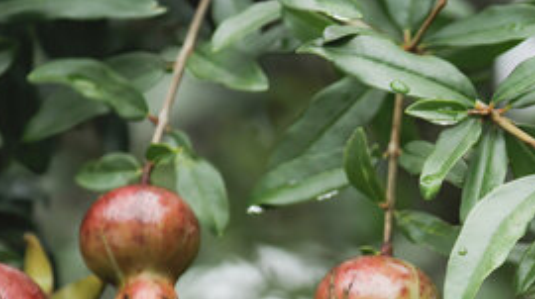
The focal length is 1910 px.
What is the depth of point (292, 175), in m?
0.639
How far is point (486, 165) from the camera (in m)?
0.580
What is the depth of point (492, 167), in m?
0.579
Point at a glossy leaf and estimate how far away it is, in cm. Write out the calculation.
Location: (397, 68)
Endpoints: (306, 46), (474, 92)
Apparent span = √((474 - 306)² + (92 - 46)²) = 174 px
Actual span ≈ 5.3 cm
Distance from the camera = focal length · actual span / apparent span = 1910 · 5.3 / 174 = 58.2 cm
